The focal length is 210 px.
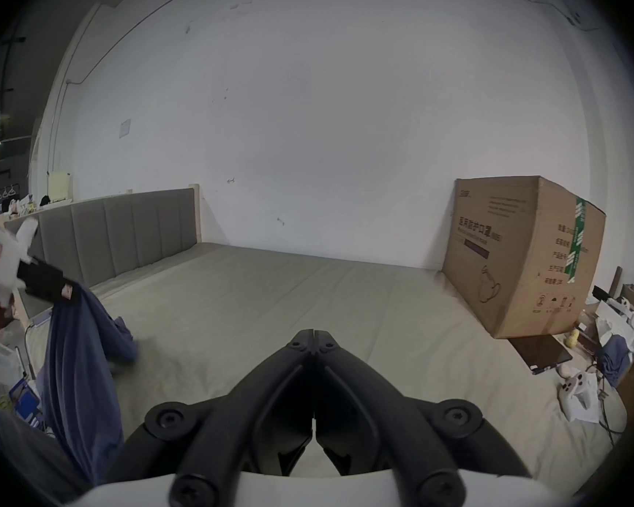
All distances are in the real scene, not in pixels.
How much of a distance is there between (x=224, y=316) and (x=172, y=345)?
0.177m

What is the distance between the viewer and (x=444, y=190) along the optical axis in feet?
3.009

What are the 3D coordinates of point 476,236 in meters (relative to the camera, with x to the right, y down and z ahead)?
(0.653, -0.061, 0.688)

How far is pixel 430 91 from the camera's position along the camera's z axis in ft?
2.490

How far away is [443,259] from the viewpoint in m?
1.023

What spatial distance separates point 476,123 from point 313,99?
2.949 ft

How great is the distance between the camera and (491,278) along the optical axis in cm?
55.3

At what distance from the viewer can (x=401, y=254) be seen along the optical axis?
1062mm

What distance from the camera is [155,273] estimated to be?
28.96 inches

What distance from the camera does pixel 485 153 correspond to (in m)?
0.792

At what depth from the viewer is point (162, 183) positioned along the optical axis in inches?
48.30

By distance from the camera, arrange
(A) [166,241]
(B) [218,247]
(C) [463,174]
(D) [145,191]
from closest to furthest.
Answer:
(C) [463,174]
(A) [166,241]
(B) [218,247]
(D) [145,191]

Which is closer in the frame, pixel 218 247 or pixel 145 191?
pixel 218 247

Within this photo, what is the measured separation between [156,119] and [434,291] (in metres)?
2.148

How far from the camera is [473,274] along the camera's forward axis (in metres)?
0.688

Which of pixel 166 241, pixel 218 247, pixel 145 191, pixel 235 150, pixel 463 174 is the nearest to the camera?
pixel 463 174

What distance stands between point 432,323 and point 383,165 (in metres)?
0.759

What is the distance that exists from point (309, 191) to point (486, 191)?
0.839 m

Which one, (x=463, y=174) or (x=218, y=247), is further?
(x=218, y=247)

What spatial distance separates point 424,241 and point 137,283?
1.360 metres

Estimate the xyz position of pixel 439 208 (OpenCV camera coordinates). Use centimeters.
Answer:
(63.9, -22.9, 95.1)

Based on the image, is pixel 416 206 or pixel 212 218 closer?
pixel 416 206

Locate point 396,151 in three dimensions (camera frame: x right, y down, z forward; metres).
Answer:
(0.401, -0.506, 0.913)
